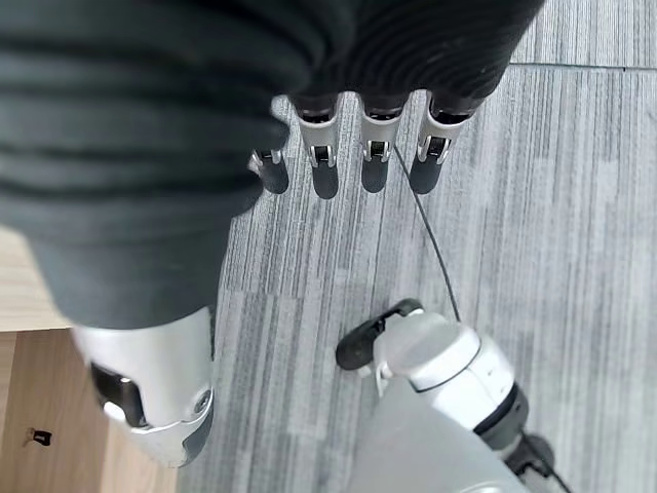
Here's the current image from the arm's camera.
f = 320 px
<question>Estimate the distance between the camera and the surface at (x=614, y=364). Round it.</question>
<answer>55 centimetres.</answer>
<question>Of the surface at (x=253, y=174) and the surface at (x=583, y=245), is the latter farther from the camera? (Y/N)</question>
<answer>Y</answer>
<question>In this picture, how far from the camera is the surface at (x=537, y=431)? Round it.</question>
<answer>Approximately 56 centimetres.</answer>
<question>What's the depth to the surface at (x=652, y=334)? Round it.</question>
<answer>It's 55 centimetres away.</answer>
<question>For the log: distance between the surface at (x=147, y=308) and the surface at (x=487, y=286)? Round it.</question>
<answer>Best guess: 63 centimetres.</answer>
